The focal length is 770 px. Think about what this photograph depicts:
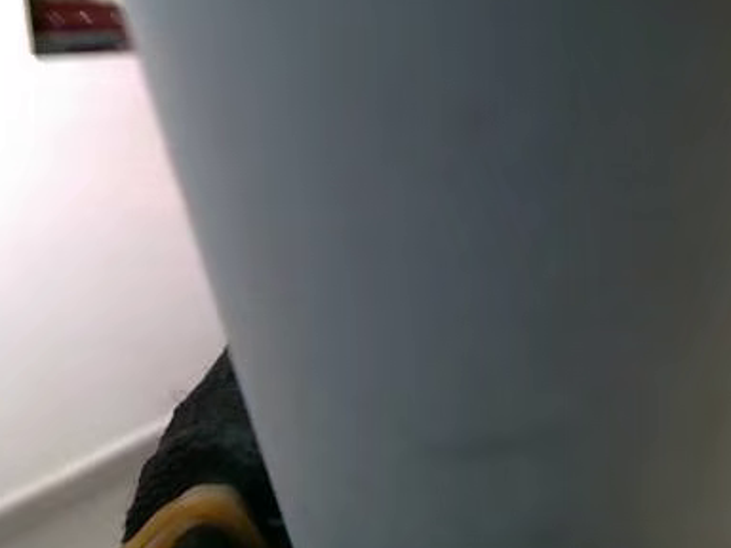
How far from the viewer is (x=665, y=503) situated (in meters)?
0.060

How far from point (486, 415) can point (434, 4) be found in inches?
1.16

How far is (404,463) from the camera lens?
6.2 centimetres

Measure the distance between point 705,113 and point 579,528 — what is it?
0.114ft

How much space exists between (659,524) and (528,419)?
16 mm

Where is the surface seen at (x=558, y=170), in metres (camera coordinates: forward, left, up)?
(0.047, -0.012, 0.006)

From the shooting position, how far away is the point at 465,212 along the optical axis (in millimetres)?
49

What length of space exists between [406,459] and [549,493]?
1.1cm

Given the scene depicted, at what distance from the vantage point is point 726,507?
6.1 cm

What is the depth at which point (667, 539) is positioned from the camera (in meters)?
0.062

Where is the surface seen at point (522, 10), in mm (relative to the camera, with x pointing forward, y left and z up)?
(43, -9, 15)

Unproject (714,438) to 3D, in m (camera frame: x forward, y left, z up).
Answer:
(0.057, -0.026, -0.012)

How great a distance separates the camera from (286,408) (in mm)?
66

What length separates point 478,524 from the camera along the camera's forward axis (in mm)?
63

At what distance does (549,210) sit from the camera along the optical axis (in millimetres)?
48

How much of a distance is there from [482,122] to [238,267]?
0.024 m

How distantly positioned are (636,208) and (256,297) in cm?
3.0

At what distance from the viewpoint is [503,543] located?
2.50 inches
